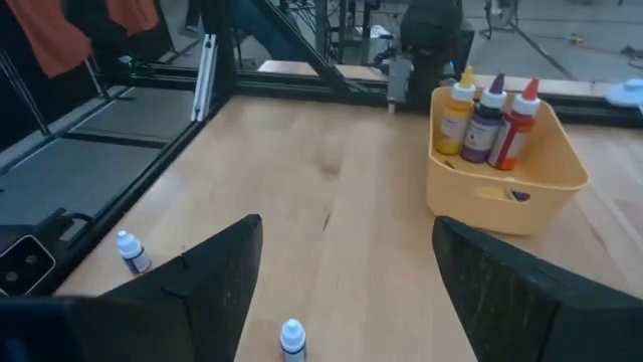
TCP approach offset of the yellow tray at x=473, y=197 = 7.5 inches
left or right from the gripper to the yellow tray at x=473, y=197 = right
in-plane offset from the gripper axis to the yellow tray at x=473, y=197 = right 5.3 inches, down 2.7 inches
